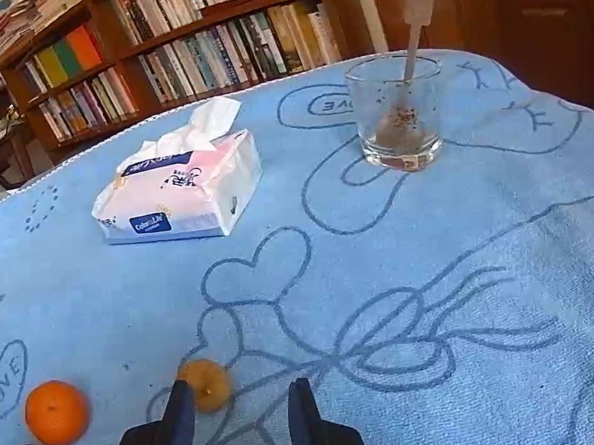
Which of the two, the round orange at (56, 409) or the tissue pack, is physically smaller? The round orange
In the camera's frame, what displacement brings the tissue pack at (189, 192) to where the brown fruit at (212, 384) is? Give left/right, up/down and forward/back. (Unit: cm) Right 2.3 centimeters, down 11.5 centimeters, back 9.5 centimeters
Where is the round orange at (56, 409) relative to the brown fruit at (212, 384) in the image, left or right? Left
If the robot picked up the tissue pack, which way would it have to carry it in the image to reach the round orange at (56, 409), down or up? Down
